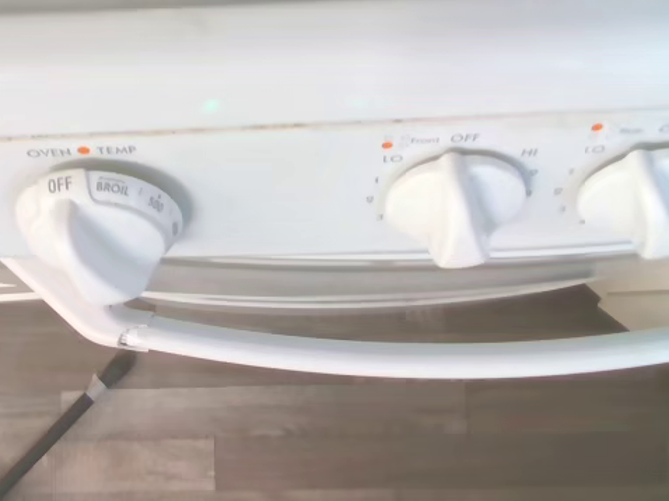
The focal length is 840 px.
Which direction, left or right from the camera's perspective, does the burner knob at (455, 203) travel if someone pushes it directly away from the oven knob at (98, 235)?

right

A list of the two items meant to run from right to left was accidentally written left to right. Which item heads that mistaken list, the oven knob at (98, 235) or the burner knob at (455, 203)?

the oven knob

